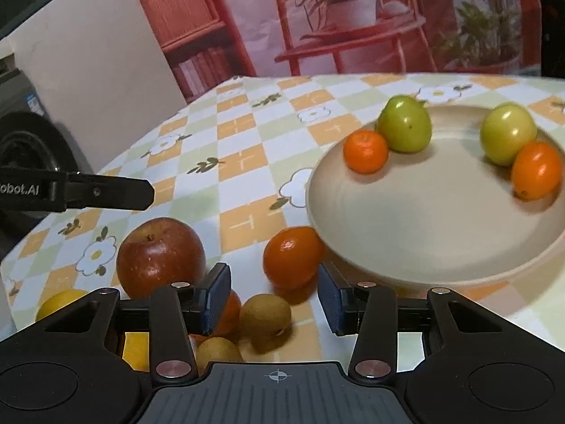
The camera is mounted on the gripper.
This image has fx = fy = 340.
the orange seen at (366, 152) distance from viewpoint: 0.256 m
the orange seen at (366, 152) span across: 0.037 m
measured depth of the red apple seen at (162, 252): 0.197 m
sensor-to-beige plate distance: 0.207 m
